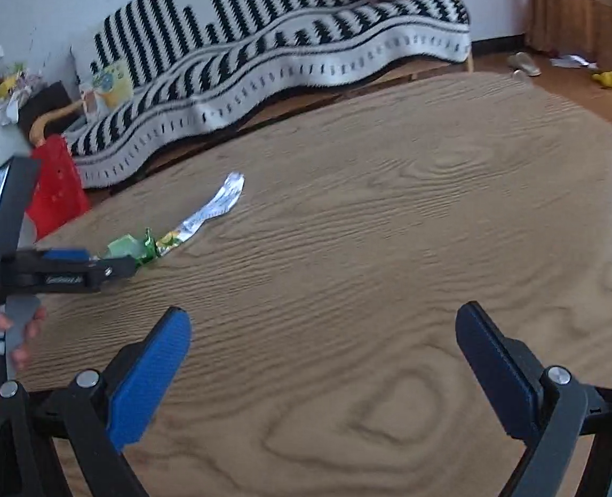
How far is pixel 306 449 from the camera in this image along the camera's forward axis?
141mm

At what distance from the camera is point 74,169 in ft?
2.802

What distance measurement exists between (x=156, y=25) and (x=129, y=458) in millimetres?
1551

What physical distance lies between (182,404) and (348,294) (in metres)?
0.127

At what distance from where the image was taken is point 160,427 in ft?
0.556

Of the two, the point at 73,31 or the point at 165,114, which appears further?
the point at 73,31

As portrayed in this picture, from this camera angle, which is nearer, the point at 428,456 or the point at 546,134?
the point at 428,456

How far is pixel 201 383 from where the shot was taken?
186 mm

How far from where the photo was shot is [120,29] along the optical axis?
1.083 m

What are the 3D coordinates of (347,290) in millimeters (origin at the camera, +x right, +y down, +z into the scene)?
(25, 26, 202)

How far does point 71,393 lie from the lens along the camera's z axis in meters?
0.061

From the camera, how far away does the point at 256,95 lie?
859 mm

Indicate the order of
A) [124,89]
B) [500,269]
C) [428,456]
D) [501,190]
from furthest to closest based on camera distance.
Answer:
[124,89], [501,190], [500,269], [428,456]

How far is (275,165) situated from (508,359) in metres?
0.305

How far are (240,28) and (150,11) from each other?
0.463m

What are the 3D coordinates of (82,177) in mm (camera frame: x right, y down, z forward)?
(-793, -226, 941)

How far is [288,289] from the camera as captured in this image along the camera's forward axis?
0.717 feet

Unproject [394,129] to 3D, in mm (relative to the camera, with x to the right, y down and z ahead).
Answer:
(92, -124, 318)

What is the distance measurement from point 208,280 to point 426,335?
0.544 feet

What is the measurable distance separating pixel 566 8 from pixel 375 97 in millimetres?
1770

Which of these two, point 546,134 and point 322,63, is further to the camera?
point 322,63

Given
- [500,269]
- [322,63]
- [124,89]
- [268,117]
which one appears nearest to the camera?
[500,269]

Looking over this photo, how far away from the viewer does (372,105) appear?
37.1 centimetres
